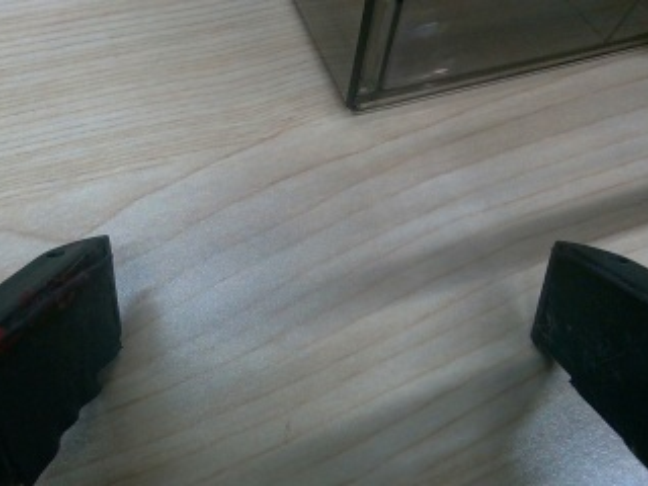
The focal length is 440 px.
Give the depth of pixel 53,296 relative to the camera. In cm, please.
6.8 cm

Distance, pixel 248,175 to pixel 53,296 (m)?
0.084 m

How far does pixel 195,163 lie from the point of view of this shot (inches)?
5.6 in

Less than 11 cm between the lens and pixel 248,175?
no

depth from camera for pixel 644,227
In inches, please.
6.1 in

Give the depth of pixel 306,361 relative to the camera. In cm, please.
12.4 cm

